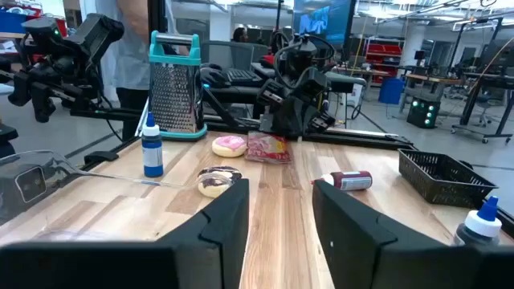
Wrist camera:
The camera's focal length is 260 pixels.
<question>In gripper terms, how much left/right and up/down until the tool tip points at the white cap at [486, 228]? Reply in plain English.</question>
<answer>Go 22.4 centimetres to the right and 11.7 centimetres down.</answer>
<question>Still short of the white cap at [486, 228] after the jaws advance 28 centimetres straight ahead? True or false?</question>
<answer>False</answer>
